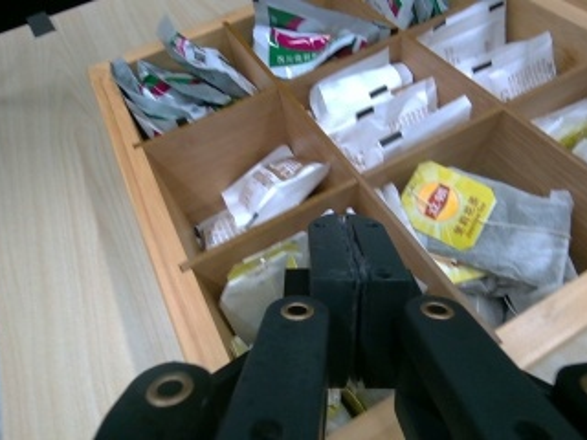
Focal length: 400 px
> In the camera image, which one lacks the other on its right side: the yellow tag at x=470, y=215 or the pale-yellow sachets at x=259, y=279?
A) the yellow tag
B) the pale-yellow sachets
A
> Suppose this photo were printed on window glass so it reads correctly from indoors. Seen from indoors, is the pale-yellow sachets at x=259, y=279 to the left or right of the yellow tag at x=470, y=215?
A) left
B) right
A
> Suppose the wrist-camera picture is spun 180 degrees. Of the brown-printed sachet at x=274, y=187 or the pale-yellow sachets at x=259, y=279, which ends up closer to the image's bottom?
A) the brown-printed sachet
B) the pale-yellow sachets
A
